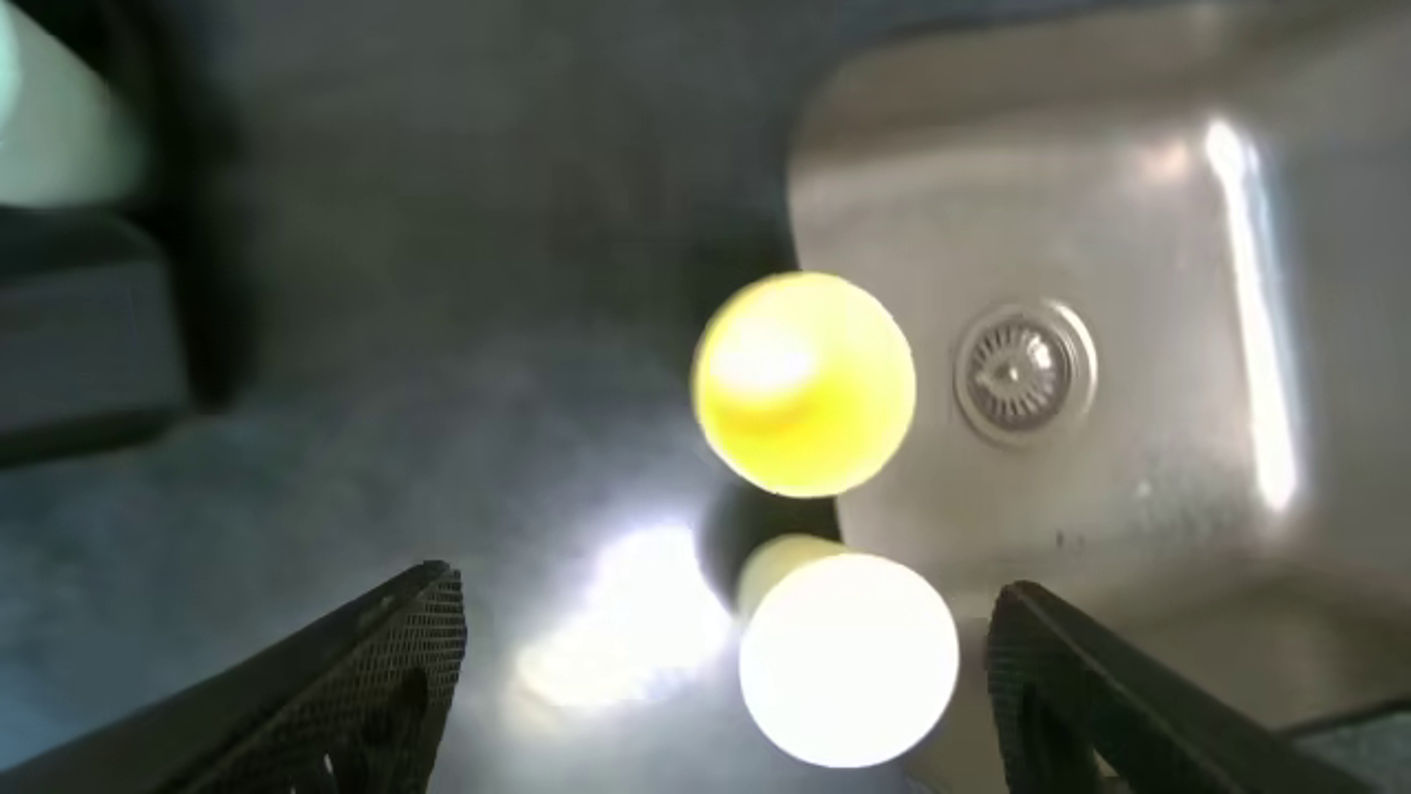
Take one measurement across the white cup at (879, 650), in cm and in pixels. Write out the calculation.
Physical span ≈ 7.4 cm
Edge pixels: (739, 650), (957, 650)
Span in the image = 957 - 739 = 218 px
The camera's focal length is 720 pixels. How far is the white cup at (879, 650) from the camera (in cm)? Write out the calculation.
Distance = focal length · physical span / span in the image = 720 · 7.4 / 218 = 24.4 cm
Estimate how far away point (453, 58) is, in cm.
31.8
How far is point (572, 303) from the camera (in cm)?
32.4
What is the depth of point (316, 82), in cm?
31.0
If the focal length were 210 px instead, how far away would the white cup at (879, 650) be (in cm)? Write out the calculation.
Distance = focal length · physical span / span in the image = 210 · 7.4 / 218 = 7.1 cm
